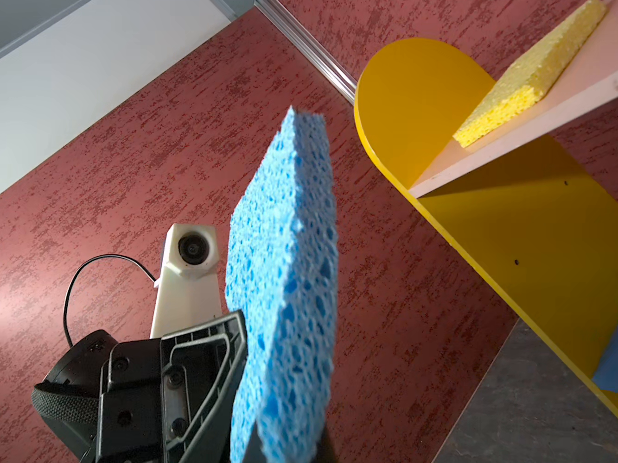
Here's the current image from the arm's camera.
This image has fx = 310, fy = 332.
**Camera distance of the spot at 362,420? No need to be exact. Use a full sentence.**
Relative to the camera, the spot at 362,420 sits at a depth of 67 centimetres.

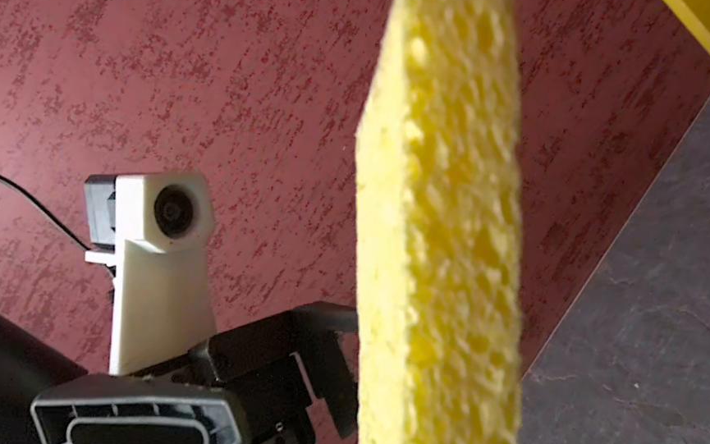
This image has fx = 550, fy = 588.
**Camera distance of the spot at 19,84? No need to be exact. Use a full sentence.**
Relative to the camera, the spot at 19,84 sits at a depth of 59 centimetres.

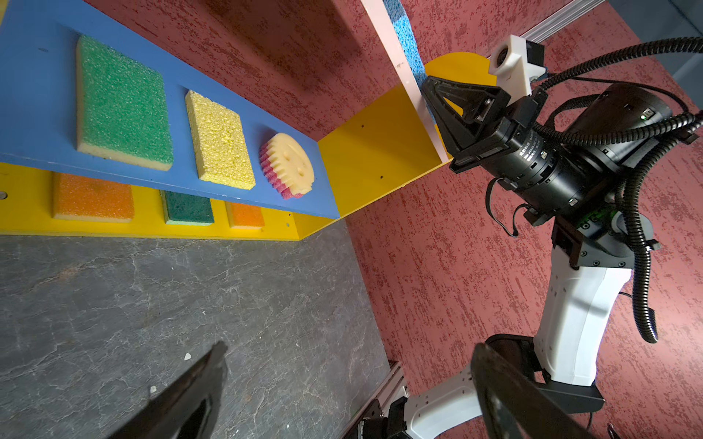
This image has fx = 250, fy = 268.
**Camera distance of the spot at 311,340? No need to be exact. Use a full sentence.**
Relative to the camera, the spot at 311,340 sits at a depth of 56 centimetres.

